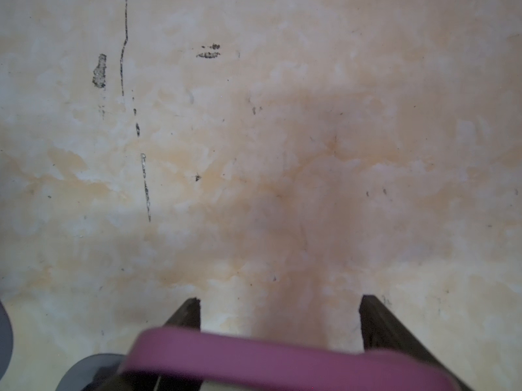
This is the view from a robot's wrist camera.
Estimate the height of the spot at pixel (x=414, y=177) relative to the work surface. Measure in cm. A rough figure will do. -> 0 cm
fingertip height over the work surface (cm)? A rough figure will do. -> 5 cm
